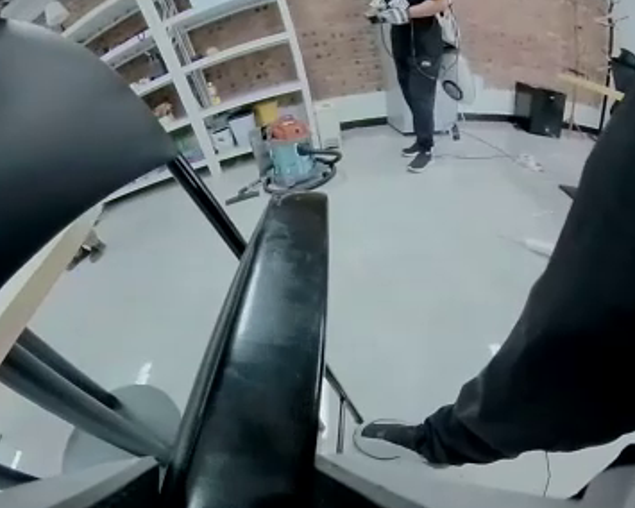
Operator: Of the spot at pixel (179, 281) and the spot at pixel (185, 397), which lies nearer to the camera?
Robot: the spot at pixel (185, 397)
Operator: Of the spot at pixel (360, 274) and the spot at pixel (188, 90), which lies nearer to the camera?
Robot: the spot at pixel (360, 274)
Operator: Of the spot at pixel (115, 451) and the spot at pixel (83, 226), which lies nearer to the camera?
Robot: the spot at pixel (83, 226)
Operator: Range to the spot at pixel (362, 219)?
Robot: 1.59 metres
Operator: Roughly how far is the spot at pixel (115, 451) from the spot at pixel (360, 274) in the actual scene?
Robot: 1.21 metres
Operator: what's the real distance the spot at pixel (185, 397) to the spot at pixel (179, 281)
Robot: 0.72 metres
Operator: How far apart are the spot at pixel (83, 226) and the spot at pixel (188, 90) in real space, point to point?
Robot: 2.52 metres
